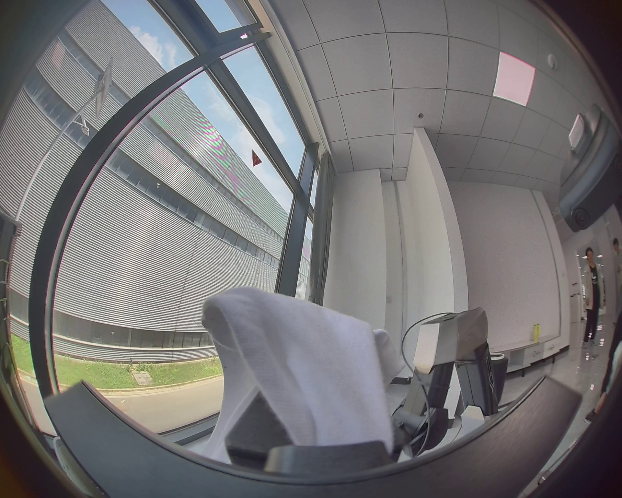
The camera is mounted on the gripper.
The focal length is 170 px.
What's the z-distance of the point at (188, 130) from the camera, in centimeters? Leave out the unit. 63
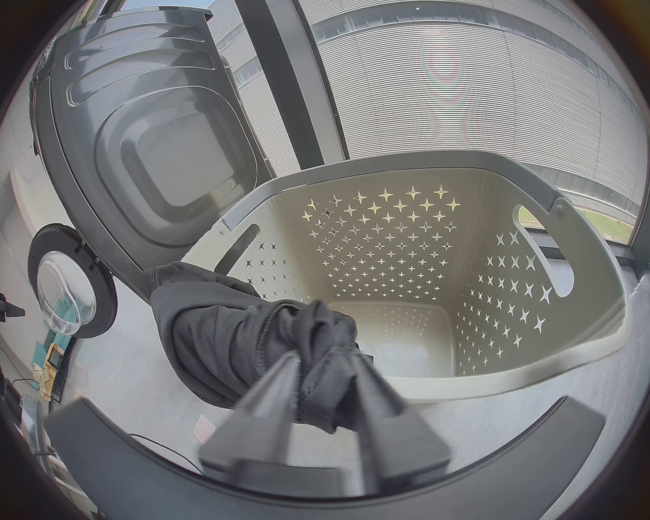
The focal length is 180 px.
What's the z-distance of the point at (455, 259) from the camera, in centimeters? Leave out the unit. 28
